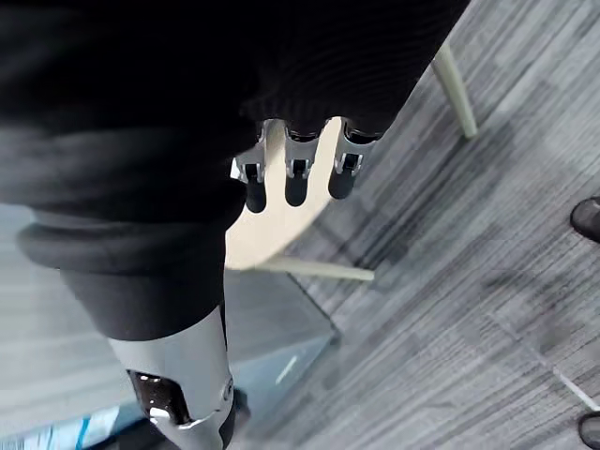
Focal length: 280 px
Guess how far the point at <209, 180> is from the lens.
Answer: The depth is 5.4 cm.
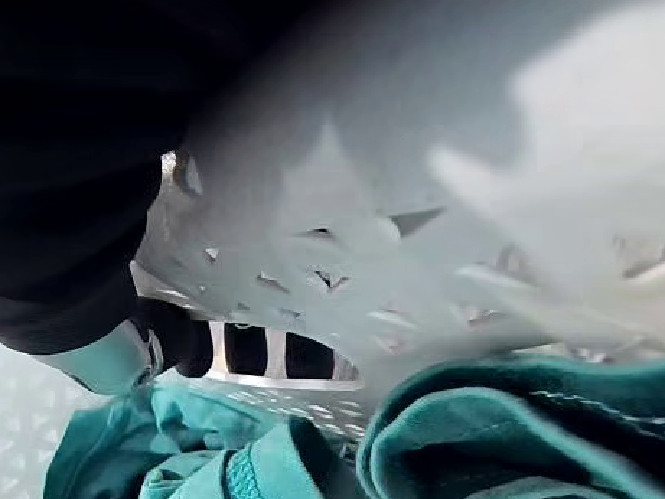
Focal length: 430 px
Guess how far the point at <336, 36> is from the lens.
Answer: The depth is 5.0 cm.
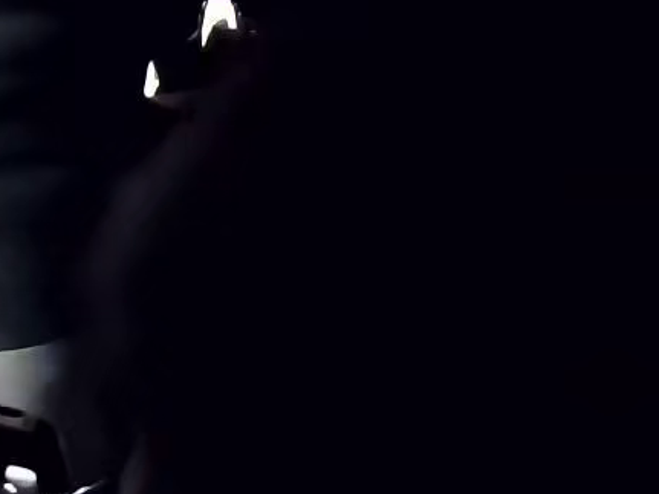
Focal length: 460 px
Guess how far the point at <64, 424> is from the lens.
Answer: The depth is 6.7 cm.
